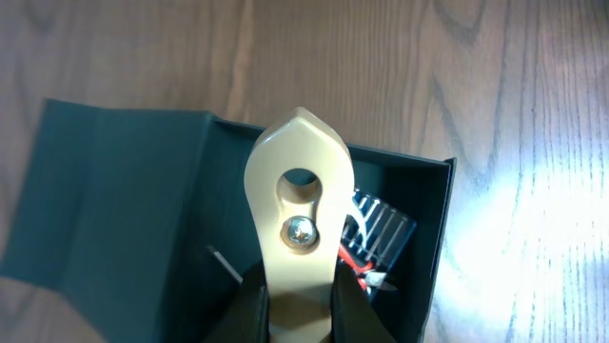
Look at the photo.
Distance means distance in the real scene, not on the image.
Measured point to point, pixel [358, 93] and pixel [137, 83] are 9.4 in apart.
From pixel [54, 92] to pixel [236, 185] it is 9.7 in.
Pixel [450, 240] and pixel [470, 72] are 6.3 in apart.
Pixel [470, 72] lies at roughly 11.5 in from the camera.
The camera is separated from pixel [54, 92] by 13.8 in.
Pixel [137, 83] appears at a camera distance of 13.3 in.
